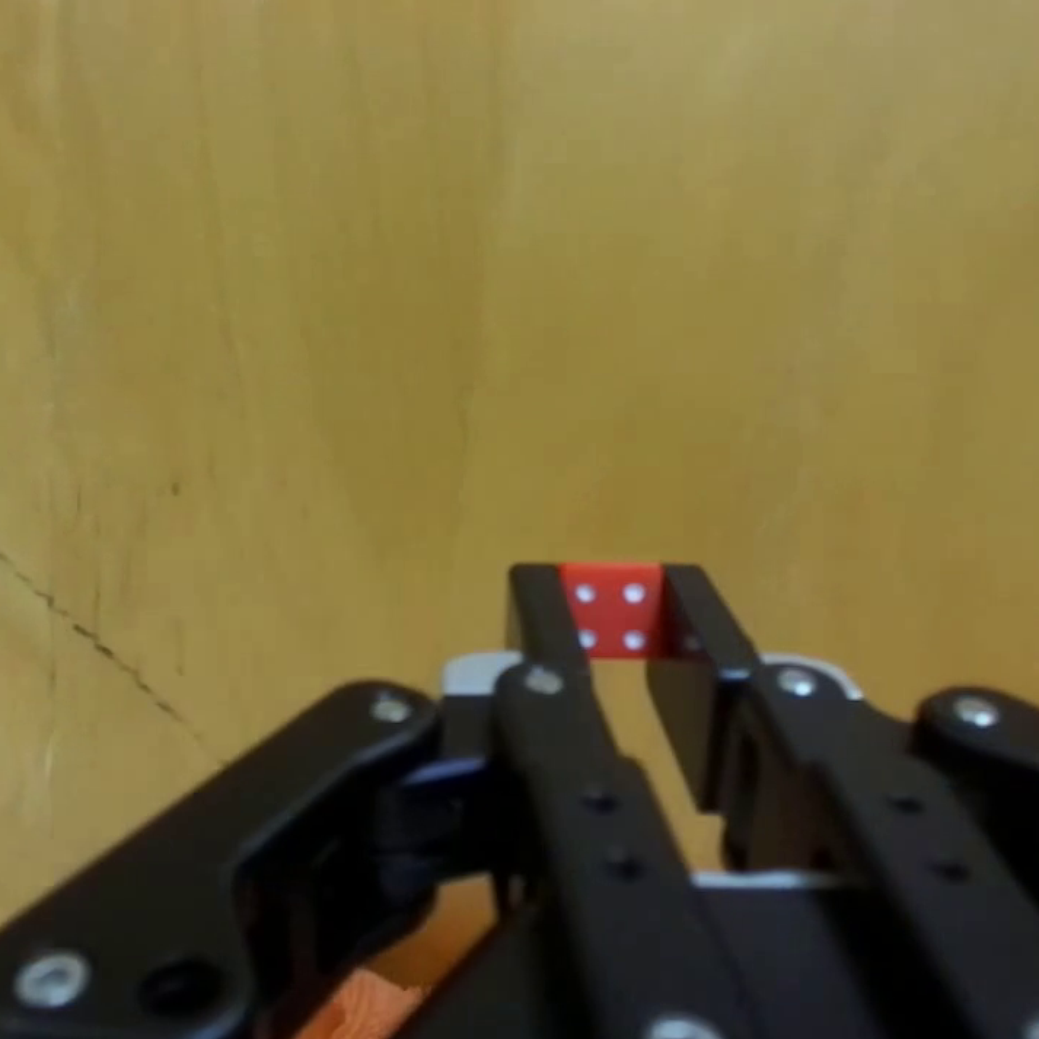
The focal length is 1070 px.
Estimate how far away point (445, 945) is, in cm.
22.6
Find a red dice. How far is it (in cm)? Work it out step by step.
Pixel: (614, 614)
Endpoints: (612, 563), (620, 659)
Apparent size = √((620 - 612)² + (659 - 563)²) = 96 px
Physical size ≈ 1.5 cm
Distance = focal length · physical size / apparent size = 1070 · 1.5 / 96 = 16.7 cm
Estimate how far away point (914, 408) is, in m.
0.191
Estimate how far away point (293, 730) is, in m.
0.116
